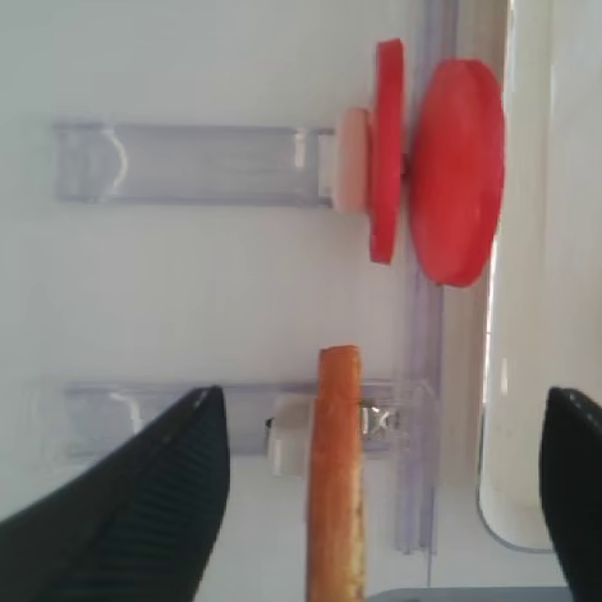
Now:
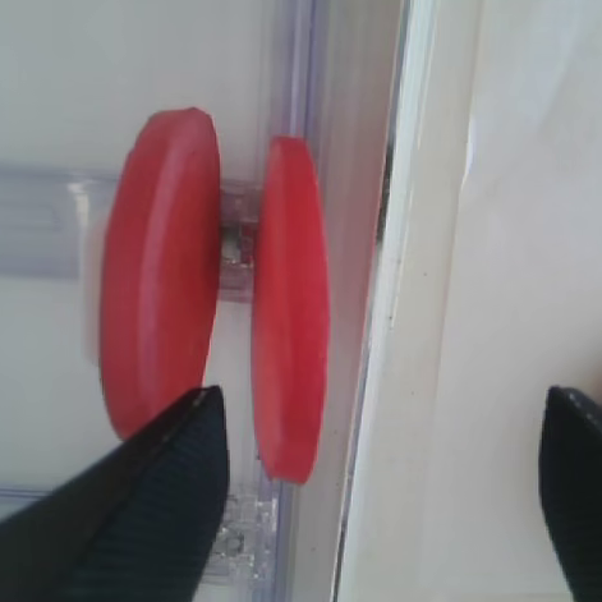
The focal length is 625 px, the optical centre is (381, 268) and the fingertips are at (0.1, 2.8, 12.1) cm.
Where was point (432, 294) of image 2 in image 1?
[533, 201]
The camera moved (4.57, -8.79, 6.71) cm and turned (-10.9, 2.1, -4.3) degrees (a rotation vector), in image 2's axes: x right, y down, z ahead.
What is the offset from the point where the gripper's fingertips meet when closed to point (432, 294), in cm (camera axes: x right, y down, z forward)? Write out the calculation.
Same point in image 1: (533, 201)
Lens distortion: small
Corrected for the turn = (533, 201) rotated by (10.9, -2.1, 4.3) degrees = (523, 89)
Disparity in y = 89 - 294 = -205 px
Pixels from centre = 89 - 268 = -179 px
Depth = (focal length * move down - pixels from centre * move ahead) / disparity = (625 * (-8.79) - (-179) * 6.71) / (-205) = (-5493.75 - (-1201.09)) / (-205) = -4292.66 / (-205) = 20.9 cm
Right of the camera = (x - centre x) * depth / focal length = (432 - 381) * 20.9 / 625 = 1.7 cm
Down from the camera = (y - centre y) * depth / focal length = (294 - 268) * 20.9 / 625 = 0.9 cm
Offset = (right, down, depth) - fingertips = (1.7, 0.9, 20.9) - (0.1, 2.8, 12.1) = (1.6, -1.9, 8.8) cm
Between the fingers? no
